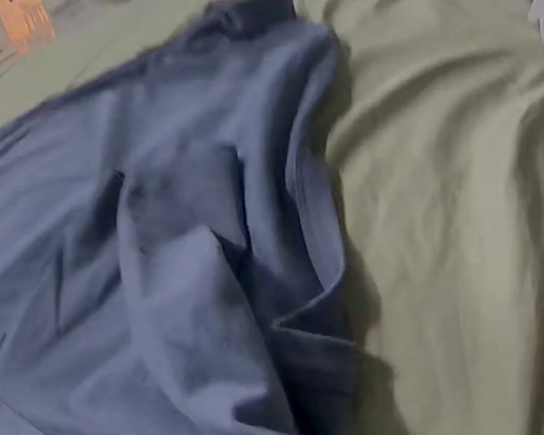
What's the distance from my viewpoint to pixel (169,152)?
282 mm
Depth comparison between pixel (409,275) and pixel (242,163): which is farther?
pixel (242,163)
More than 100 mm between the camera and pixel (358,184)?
yep
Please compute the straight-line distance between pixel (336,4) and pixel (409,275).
425 mm
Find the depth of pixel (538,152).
195 mm
